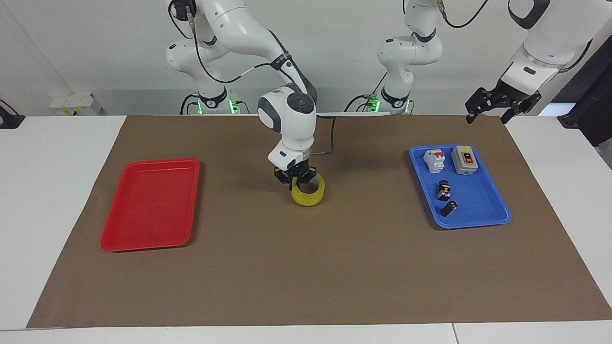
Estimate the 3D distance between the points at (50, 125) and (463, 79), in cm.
220.7
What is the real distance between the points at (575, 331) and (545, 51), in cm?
75.5
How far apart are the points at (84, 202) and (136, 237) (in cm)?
24.3
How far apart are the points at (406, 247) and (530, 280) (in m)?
0.363
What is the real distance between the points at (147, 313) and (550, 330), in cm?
108.9
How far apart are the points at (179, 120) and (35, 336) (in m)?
0.806
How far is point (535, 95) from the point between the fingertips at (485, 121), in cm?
11.3
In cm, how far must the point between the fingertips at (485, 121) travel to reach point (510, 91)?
13.3
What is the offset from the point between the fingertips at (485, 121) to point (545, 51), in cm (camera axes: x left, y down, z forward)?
2.1, -9.0, -21.4
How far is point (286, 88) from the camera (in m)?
0.795
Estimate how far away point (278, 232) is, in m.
0.935
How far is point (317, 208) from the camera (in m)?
0.990
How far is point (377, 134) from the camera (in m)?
1.198
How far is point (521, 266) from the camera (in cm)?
88.9
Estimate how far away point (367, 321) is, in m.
0.789
